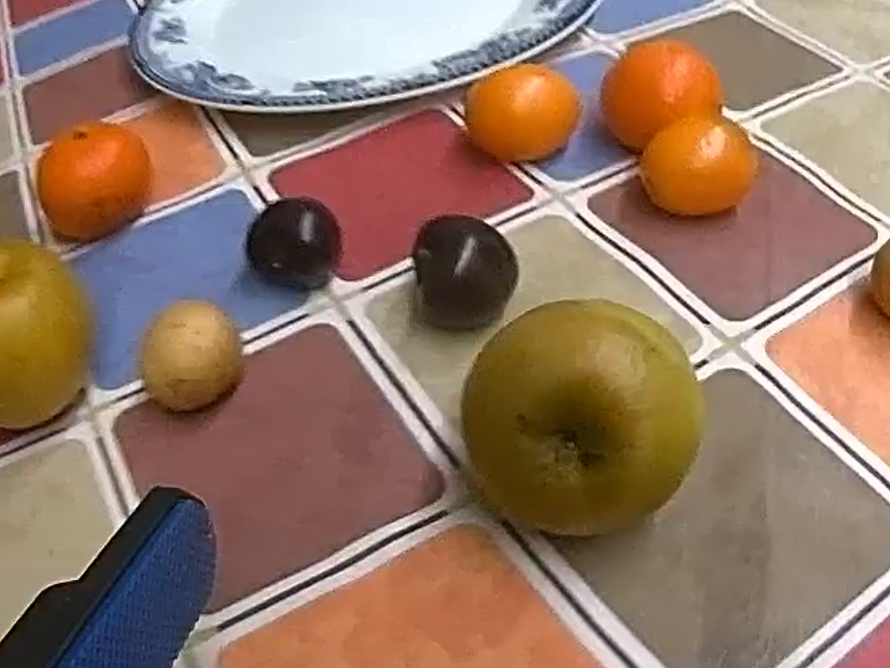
Query: In the real world, how wide is the yellow-green round fruit located at (x=581, y=415)?
Result: 5 centimetres
Query: What distance separates the yellow-green round fruit located at (x=581, y=415) from the camera?
Result: 15 centimetres
Query: Say the depth of the blue-and-white plate.
Result: 36 centimetres
